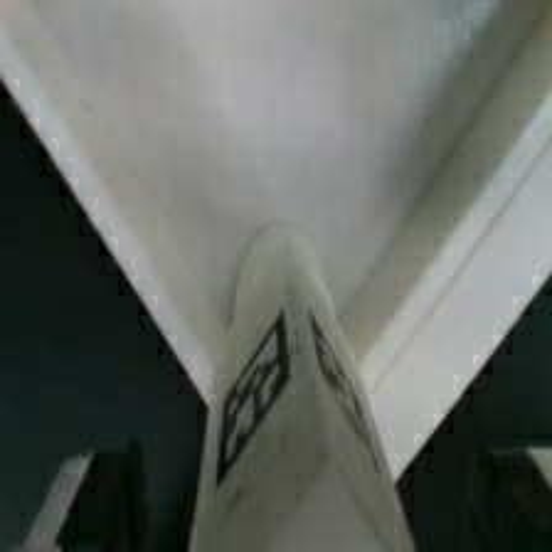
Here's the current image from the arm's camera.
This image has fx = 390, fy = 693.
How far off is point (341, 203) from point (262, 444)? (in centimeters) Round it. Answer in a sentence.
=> The estimated distance from point (341, 203) to point (262, 444) is 8 centimeters.
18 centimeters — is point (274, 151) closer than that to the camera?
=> yes
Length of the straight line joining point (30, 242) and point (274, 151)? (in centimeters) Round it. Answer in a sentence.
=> Taking depth into account, point (30, 242) and point (274, 151) are 9 centimeters apart.
